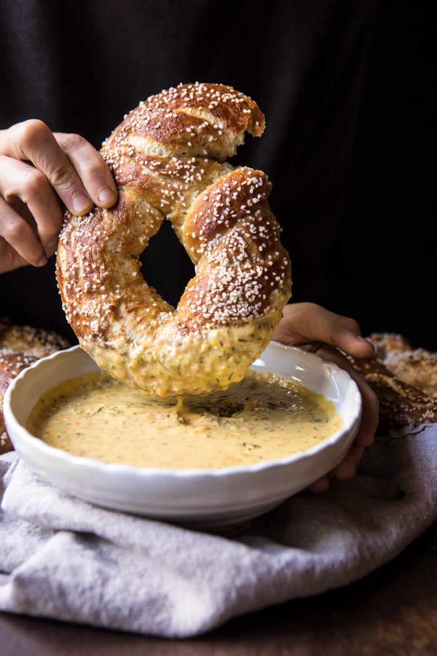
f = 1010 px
Input: Which is closer to the camera if you compare the large salted pretzel seen at 206,230 and the bowl rim seen at 171,472?
Output: the bowl rim
Input: How long is the bowl rim seen at 171,472 from one end to the other?
Output: 19.3 centimeters
Input: Estimate the large salted pretzel seen at 206,230's real width, not how big it looks in the image.
Output: 13.6 centimeters
